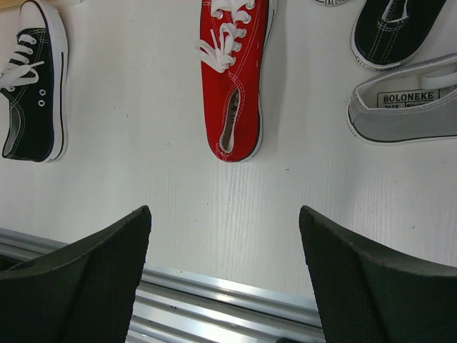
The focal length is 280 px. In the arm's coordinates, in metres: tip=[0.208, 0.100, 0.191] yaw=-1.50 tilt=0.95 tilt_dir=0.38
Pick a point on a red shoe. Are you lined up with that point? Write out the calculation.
Red shoe: at (235, 78)
Spot straight below the gripper: (287, 193)
Gap right in the image ≈ -0.039 m
Gap up in the image ≈ 0.116 m
Image right, in the arm's axes = (cos(yaw), sin(yaw)) = (cos(-1.50), sin(-1.50)) = (0.071, -0.997)
Image up, in the arm's axes = (-sin(yaw), cos(yaw)) = (0.997, 0.071)
Move = gap right × image right + gap up × image up = -0.039 × (0.071, -0.997) + 0.116 × (0.997, 0.071) = (0.113, 0.047) m
Goal = tip + move = (0.208, 0.100) + (0.113, 0.047) = (0.321, 0.147) m
Distance to move = √(0.113² + 0.047²) = 0.122 m
Lined up (within 0.02 m)? 0.122 ≥ 0.02, so no
